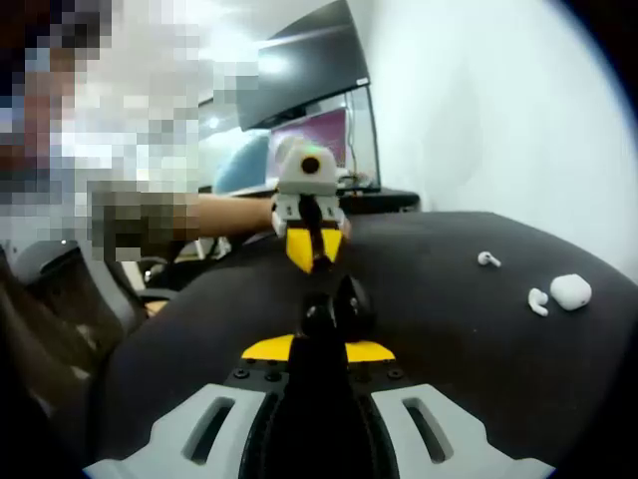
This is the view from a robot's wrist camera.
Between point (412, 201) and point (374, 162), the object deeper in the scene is point (374, 162).
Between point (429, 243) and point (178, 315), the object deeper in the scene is point (429, 243).
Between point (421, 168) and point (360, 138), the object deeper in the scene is point (360, 138).
